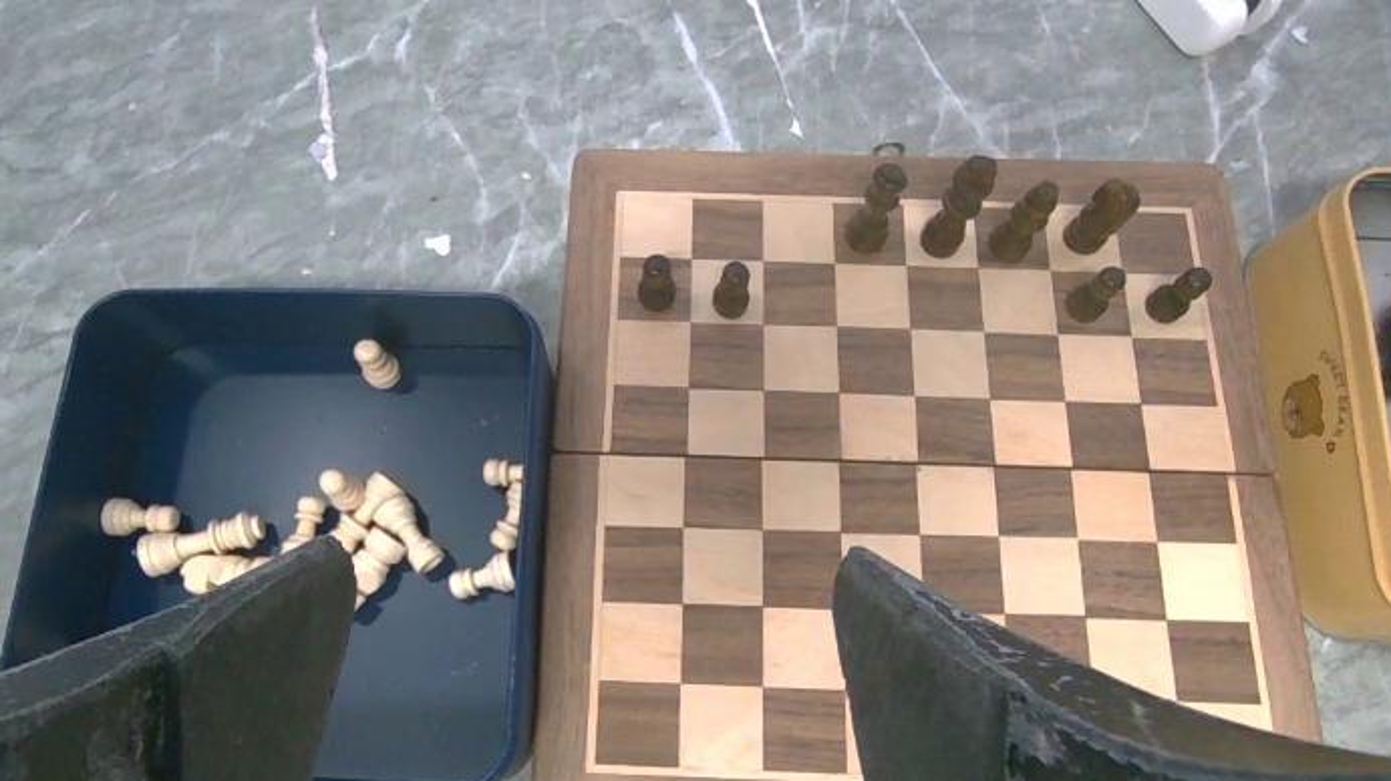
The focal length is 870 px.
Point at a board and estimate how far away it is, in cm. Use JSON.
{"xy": [945, 429], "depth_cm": 35.0}
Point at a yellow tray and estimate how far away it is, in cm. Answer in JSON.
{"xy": [1389, 234], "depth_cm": 39.6}
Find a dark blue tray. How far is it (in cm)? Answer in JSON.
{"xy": [222, 401], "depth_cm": 38.7}
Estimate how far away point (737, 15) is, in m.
0.441
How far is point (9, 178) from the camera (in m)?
0.425
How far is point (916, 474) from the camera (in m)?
0.345
